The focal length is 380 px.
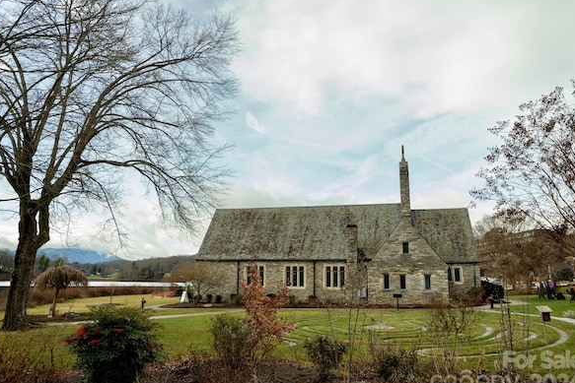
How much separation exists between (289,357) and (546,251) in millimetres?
8278

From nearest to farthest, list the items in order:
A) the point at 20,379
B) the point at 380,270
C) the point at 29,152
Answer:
the point at 20,379 → the point at 29,152 → the point at 380,270

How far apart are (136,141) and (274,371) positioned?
9.64 metres

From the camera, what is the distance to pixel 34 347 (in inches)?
450

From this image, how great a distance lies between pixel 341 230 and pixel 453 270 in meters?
8.93

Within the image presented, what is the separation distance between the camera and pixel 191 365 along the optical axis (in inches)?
287

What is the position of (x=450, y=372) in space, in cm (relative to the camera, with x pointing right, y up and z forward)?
(315, -351, 726)

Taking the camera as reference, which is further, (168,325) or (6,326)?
(168,325)

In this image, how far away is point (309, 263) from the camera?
29.8m

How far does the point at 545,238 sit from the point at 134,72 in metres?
12.9

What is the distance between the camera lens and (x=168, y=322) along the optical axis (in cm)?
1763

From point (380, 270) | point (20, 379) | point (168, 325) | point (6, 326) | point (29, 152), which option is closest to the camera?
point (20, 379)

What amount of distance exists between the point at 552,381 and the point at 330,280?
2229 cm

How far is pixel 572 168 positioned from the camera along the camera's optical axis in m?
6.50

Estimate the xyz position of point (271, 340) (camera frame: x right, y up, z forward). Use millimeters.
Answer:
(-293, -2785, 7036)

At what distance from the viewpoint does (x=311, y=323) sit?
16762 millimetres

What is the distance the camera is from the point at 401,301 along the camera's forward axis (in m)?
27.0

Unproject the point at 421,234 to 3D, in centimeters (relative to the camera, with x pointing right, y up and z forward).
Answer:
(1025, -333, 2888)

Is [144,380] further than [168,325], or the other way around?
[168,325]

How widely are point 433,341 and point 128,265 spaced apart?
65.2 m

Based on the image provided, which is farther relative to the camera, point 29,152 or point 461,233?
point 461,233

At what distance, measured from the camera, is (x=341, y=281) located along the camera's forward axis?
1129 inches

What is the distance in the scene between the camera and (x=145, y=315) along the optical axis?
6.71 m
